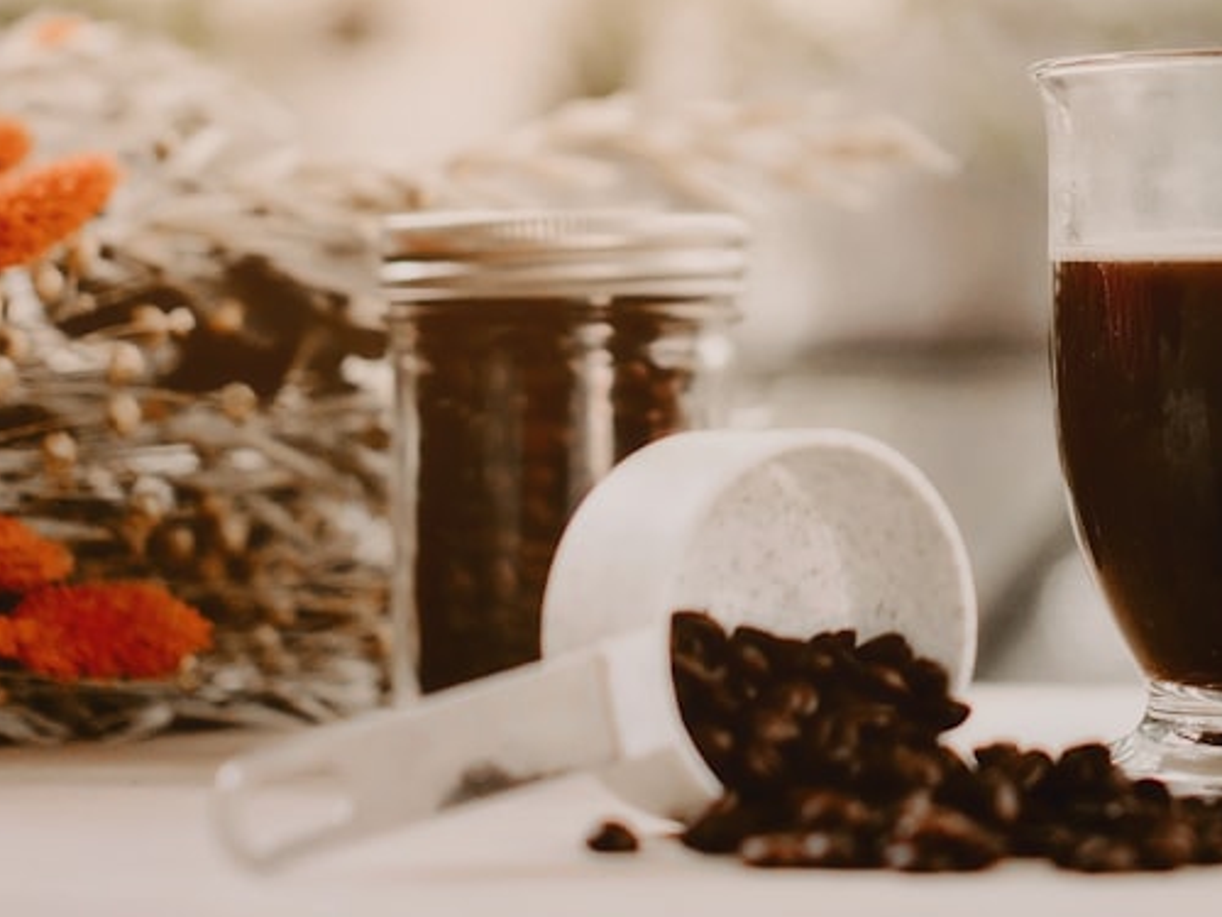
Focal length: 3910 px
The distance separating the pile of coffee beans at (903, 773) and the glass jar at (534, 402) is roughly 0.12m.
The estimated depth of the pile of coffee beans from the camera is 0.63m.
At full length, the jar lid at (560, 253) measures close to 0.07m.
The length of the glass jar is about 0.10m.
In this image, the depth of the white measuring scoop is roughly 0.63m.
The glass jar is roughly 0.06m across.
